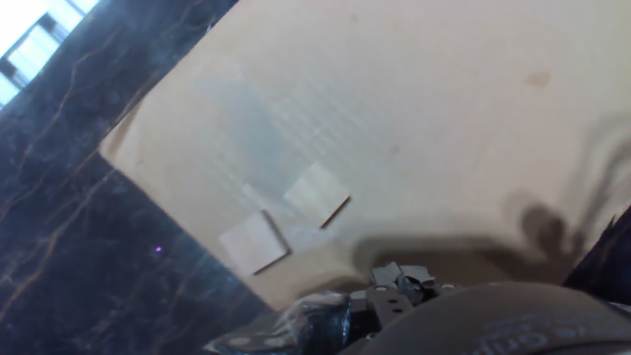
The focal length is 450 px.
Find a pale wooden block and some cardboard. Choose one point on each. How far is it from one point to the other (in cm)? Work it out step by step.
Pale wooden block: at (254, 247), depth ≈ 27.0 cm
Cardboard: at (452, 100), depth ≈ 30.7 cm
Offset in the image plane ≈ 16.1 cm
Depth offset = 30.7 − 27.0 = 3.7 cm
Total distance = √(offset in the image plane² + depth offset²) = √(16.1² + 3.7²) = 16.5 cm
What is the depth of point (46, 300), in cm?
31.9
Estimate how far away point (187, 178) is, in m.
0.302
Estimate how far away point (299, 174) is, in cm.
30.4
